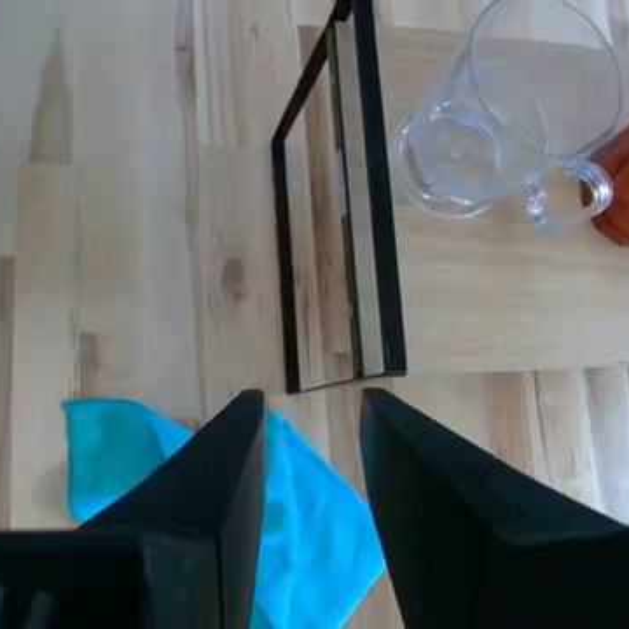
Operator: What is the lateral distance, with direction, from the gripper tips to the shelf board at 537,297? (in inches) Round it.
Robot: My estimate is 5 in right.
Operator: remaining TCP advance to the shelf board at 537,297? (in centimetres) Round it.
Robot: Roughly 20 cm ahead of the tips.
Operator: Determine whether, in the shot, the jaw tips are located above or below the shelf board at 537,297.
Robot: In the shot, the jaw tips are below the shelf board at 537,297.
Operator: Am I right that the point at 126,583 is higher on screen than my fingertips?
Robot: No.
